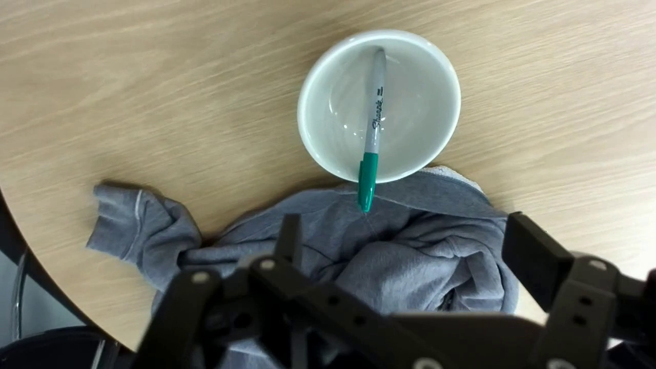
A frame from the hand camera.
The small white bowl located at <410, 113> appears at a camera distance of thirty-five centimetres.
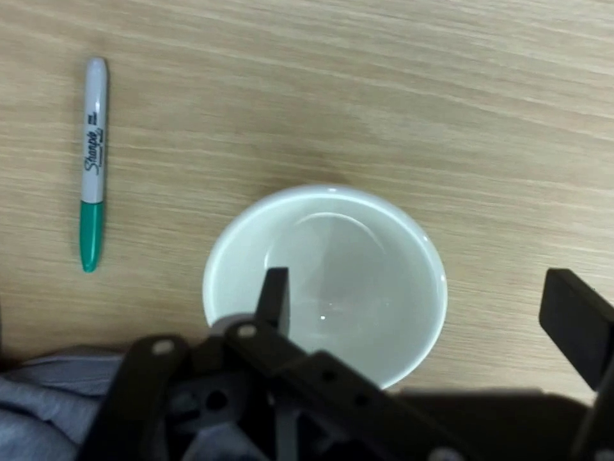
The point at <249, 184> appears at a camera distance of thirty centimetres.
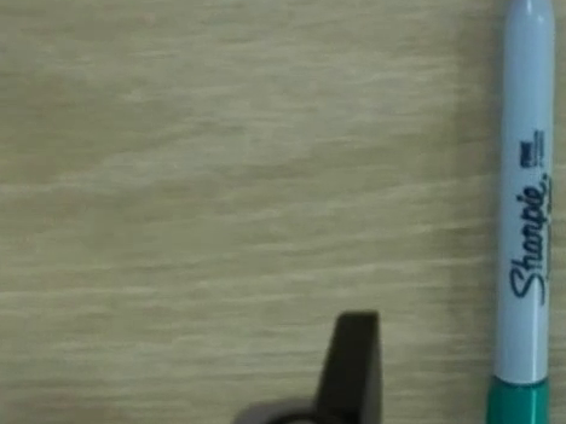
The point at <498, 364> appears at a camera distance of twenty centimetres.
